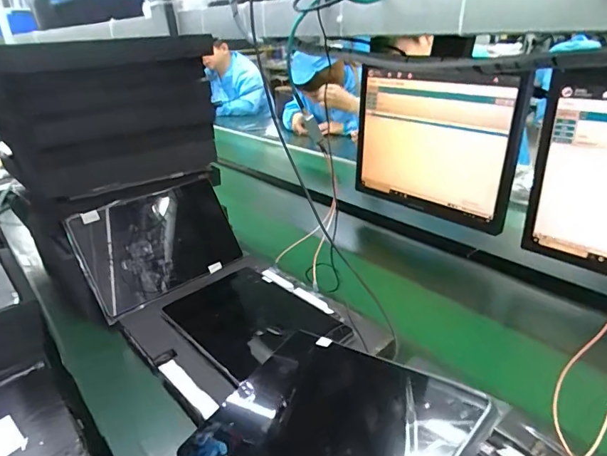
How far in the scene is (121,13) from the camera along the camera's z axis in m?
1.096

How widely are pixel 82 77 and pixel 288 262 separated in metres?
0.426

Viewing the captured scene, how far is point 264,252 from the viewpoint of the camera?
1.073 meters

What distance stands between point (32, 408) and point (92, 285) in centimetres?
21.2

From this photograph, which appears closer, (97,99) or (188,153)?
(97,99)

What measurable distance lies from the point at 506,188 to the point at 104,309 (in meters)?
0.729

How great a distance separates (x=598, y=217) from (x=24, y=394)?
974mm

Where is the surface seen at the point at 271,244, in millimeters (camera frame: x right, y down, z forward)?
(-83, 43, 1089)

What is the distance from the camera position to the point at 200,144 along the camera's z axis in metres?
0.748

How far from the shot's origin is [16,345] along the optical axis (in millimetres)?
695

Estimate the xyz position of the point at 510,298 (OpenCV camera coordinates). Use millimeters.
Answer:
(409, 139, 839)

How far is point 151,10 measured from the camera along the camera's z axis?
0.876 metres

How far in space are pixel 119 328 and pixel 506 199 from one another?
2.342 feet

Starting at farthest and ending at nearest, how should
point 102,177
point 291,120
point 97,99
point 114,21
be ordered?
point 291,120 → point 114,21 → point 102,177 → point 97,99

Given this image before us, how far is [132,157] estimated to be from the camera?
0.699m

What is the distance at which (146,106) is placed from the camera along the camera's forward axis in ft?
2.263

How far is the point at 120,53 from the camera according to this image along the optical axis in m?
0.625

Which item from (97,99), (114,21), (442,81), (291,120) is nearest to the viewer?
(97,99)

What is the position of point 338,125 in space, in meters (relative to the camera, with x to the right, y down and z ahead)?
(0.163, -0.479, 1.991)

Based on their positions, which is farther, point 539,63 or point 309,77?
point 309,77

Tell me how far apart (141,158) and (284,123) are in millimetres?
1525

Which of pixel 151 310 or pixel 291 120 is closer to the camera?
pixel 151 310

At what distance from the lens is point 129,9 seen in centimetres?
108.7
